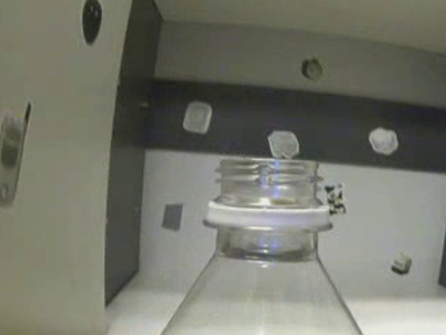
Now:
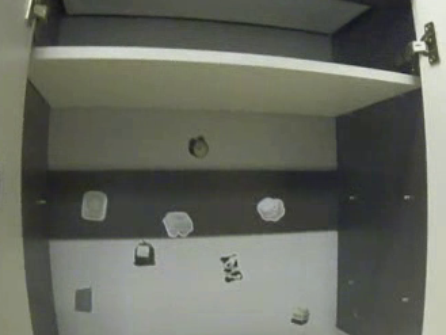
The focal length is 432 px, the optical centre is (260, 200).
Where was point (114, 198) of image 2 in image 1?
[219, 112]
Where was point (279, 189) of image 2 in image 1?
[393, 121]
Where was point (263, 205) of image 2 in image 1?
[375, 136]
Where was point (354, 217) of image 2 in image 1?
out of view
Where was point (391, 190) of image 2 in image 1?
out of view
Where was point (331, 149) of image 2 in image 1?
out of view
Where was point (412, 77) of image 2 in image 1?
out of view
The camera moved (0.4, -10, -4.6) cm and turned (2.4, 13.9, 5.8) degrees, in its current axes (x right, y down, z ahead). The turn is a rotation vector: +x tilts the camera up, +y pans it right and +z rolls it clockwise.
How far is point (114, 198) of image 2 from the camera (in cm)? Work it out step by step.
Same point in image 1: (219, 112)
Lens distortion: too large to triangulate
Depth ≈ 63.2 cm
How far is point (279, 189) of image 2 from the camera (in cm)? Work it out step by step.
Same point in image 1: (393, 121)
Lens distortion: too large to triangulate
Depth ≈ 71.9 cm
